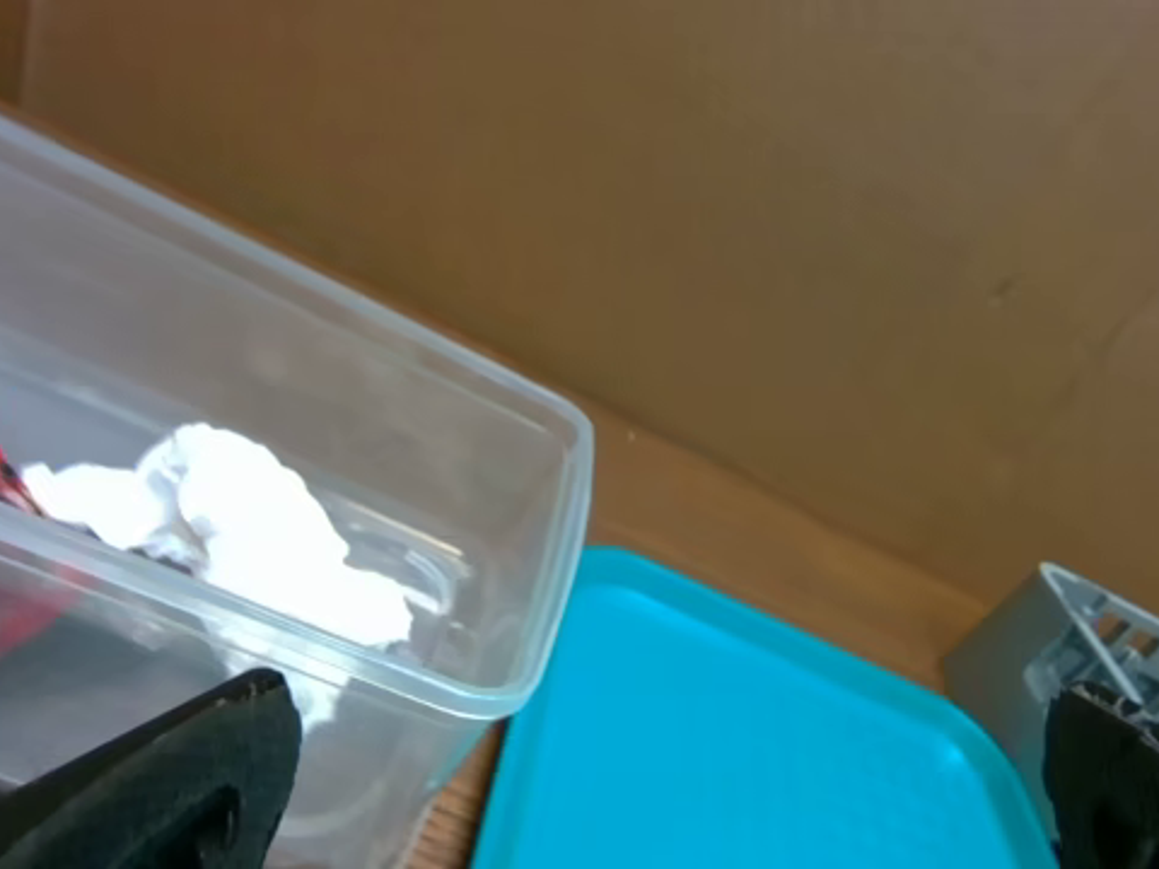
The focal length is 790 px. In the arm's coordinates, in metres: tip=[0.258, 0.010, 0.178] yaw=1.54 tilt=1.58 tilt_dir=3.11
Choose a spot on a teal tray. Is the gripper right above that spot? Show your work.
Teal tray: at (718, 747)
Going straight down, the gripper lands: below the picture
Error right in the picture ≈ 0.131 m
Error up in the picture ≈ 0.202 m
Picture right, in the arm's axes = (cos(yaw), sin(yaw)) = (cos(1.54), sin(1.54)) = (0.031, 1.000)
Picture up, in the arm's axes = (-sin(yaw), cos(yaw)) = (-1.000, 0.031)
Move = error right · picture right + error up · picture up = 0.131 · (0.031, 1.000) + 0.202 · (-1.000, 0.031) = (-0.198, 0.137) m
Goal = tip + move = (0.258, 0.010) + (-0.198, 0.137) = (0.060, 0.147) m
Length of the move = √((-0.198)² + 0.137²) = 0.241 m
Lined up (within 0.02 m)? 0.241 ≥ 0.02, so no
